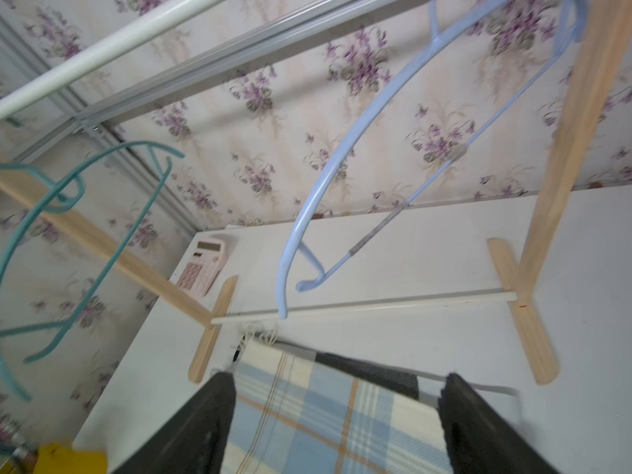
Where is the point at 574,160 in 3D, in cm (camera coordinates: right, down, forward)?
(21.4, -5.9, 20.7)

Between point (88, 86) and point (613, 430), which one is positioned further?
point (88, 86)

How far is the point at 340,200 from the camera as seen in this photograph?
67.4 centimetres

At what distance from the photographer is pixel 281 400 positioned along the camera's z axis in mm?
422

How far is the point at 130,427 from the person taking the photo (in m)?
0.537

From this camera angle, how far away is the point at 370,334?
45.9 centimetres

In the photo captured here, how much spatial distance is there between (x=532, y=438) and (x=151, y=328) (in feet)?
2.510

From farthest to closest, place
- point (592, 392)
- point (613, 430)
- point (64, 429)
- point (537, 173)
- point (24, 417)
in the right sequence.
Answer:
point (64, 429) > point (24, 417) > point (537, 173) > point (592, 392) > point (613, 430)

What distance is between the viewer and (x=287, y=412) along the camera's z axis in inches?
16.05

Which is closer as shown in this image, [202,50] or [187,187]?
[202,50]

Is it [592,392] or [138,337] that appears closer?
[592,392]

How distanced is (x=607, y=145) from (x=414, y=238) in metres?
0.361

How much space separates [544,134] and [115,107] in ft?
2.780

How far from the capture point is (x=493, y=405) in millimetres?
334

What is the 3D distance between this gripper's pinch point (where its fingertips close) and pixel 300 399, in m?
0.365

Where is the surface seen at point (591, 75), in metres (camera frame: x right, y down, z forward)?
(0.182, -0.099, 0.163)

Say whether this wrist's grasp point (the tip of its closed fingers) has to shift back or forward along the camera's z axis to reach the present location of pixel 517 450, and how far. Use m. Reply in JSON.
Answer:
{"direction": "back", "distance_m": 0.036}

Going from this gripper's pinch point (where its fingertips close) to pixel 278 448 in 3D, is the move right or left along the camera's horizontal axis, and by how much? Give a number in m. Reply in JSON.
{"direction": "left", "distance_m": 0.059}

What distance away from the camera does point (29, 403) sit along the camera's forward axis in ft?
1.849

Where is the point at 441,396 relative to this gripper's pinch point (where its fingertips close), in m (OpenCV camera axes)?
(0.039, 0.003, -0.003)

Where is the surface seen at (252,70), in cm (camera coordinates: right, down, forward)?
(-11.9, -29.6, 51.1)

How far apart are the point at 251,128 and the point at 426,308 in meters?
0.501

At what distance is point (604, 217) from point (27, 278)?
1089mm

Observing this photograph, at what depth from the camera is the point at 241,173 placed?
702mm

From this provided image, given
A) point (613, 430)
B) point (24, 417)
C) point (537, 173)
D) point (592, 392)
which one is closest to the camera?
point (613, 430)

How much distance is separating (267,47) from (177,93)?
26.6 cm

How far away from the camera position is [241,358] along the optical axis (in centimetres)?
48.0
